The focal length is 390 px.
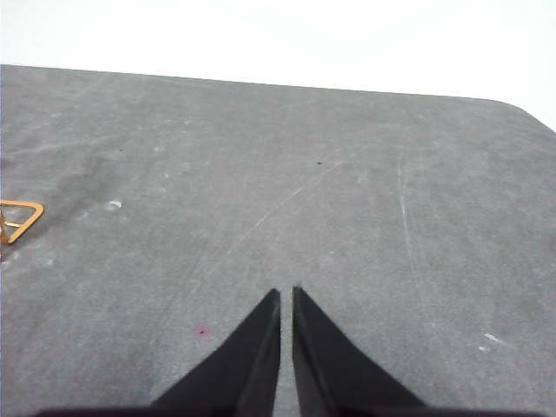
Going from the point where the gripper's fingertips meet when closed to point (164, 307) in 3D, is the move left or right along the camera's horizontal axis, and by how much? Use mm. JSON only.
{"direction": "left", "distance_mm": 81}

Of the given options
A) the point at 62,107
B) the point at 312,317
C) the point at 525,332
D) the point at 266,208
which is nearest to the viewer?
the point at 312,317

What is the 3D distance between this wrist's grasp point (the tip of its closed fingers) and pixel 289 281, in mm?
171

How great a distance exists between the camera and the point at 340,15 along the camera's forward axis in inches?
24.82

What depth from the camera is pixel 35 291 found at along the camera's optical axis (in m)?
0.265

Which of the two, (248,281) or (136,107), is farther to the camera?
(136,107)

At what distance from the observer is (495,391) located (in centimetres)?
23.1

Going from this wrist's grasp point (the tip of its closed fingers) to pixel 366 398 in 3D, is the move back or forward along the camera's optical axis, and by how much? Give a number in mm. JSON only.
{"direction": "back", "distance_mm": 55}

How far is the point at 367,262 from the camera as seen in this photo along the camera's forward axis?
0.317m

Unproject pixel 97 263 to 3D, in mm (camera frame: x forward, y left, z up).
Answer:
(291, 138, -42)

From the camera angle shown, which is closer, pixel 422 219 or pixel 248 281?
pixel 248 281

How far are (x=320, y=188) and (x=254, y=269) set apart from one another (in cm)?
14.0

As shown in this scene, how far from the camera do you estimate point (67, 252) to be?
29.8cm

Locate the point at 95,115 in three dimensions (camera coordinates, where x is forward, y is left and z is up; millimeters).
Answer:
(510, 245, 118)

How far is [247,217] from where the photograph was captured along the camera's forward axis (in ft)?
1.162

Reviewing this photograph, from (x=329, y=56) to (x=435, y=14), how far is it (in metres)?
0.177

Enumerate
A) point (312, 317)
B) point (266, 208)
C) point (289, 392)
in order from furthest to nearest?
point (266, 208) → point (289, 392) → point (312, 317)

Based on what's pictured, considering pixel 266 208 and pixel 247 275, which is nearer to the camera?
pixel 247 275

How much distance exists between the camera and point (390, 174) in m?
0.446

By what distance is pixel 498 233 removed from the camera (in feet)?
1.202

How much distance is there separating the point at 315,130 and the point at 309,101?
0.118m

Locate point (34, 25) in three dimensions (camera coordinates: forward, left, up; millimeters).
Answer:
(634, 406, 295)

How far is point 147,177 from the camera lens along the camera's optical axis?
0.397 meters

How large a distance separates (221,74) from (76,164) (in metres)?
0.346

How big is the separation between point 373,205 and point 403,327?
149 millimetres

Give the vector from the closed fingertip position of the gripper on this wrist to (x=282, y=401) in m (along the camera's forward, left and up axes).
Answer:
(0.092, 0.002, -0.077)

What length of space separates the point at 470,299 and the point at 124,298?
0.812ft
